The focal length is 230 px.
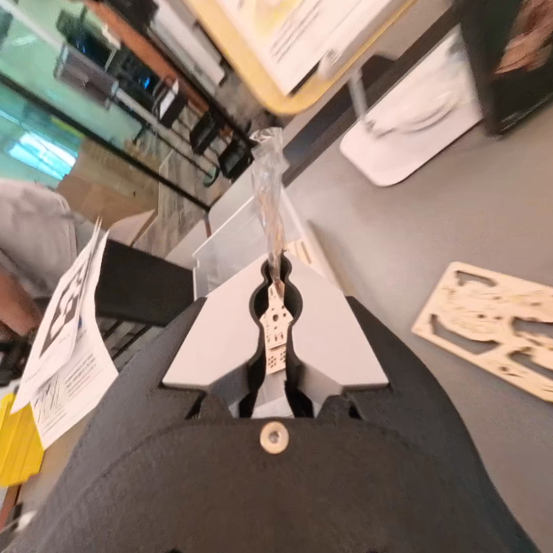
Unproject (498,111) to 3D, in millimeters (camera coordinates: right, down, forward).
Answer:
(234, -174, 245)

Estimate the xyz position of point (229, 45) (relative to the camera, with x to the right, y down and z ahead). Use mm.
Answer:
(-52, -259, 259)

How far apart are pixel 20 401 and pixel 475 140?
0.730 metres

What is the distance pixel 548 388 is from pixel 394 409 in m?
0.228

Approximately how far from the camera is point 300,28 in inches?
9.35

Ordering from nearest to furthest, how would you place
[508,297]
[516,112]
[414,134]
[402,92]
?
[508,297] → [516,112] → [414,134] → [402,92]

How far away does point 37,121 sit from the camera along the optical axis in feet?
11.465

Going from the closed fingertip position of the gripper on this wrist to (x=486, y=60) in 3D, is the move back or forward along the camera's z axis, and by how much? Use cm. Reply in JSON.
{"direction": "forward", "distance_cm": 6.4}

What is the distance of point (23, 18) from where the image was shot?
2.461 m

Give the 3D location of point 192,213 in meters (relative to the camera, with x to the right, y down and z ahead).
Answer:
(-0.854, -0.645, 2.369)

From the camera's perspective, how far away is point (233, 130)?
1.803m

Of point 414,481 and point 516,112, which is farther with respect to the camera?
point 516,112

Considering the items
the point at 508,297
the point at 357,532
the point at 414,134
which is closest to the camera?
the point at 357,532

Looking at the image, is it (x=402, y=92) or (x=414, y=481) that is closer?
(x=414, y=481)

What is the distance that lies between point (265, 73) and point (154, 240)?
2.929 meters

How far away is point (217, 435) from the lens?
49mm

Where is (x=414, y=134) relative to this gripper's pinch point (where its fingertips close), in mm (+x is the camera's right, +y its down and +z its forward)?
(200, -192, 186)

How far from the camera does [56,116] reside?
1218 millimetres

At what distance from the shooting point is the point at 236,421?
0.171 ft

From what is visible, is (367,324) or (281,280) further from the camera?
(281,280)

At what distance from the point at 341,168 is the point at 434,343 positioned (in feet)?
1.025

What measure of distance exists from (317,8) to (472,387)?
394 mm

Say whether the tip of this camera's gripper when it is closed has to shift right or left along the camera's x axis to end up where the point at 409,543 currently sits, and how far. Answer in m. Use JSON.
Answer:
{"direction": "right", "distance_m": 0.021}

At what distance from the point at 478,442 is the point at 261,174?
28.2 centimetres

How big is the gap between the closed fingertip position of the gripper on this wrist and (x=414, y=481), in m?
0.124

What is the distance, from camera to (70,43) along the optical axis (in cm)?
318.0

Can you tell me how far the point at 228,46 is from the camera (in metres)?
0.261
